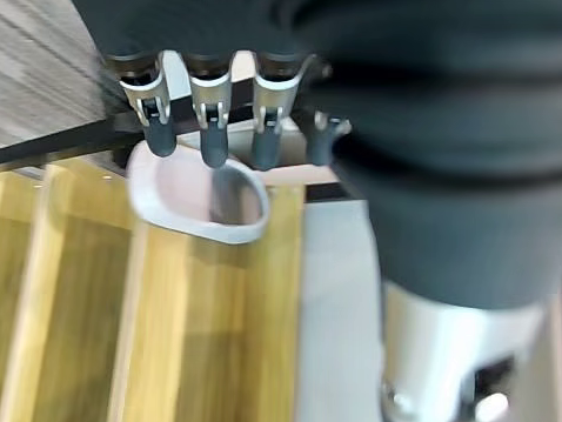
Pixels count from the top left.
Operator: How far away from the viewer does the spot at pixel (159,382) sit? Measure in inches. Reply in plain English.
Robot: Its depth is about 13.7 in.
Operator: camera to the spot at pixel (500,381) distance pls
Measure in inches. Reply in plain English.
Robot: 2.6 in or so.
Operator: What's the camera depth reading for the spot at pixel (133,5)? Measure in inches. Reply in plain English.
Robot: It's about 2.8 in away.
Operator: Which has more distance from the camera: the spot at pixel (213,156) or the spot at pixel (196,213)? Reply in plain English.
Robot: I think the spot at pixel (196,213).
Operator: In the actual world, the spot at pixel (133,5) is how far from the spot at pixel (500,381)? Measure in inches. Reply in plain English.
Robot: I get 3.8 in.
